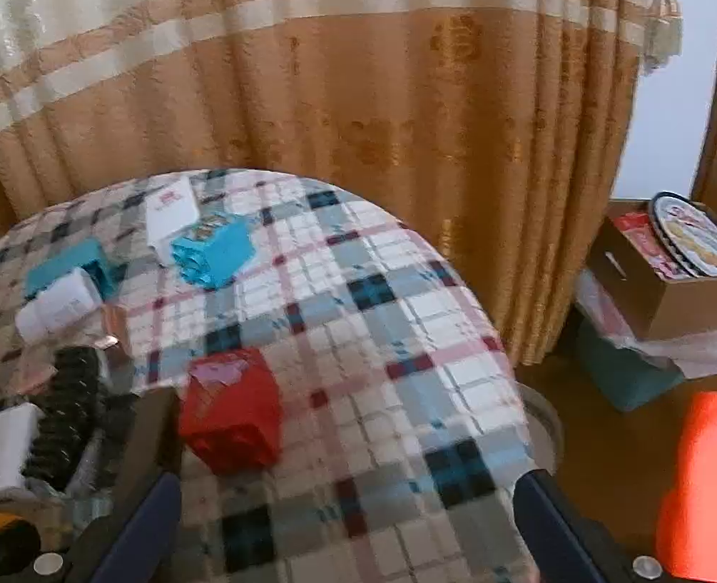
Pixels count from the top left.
sensor-to-pixel (479, 457) distance (cm):
15.2
depth order pixel (486, 524) vs pixel (185, 175) - farther:
pixel (185, 175)
range to pixel (690, 361) (cm):
63.3
range to pixel (169, 30) (cm):
34.5
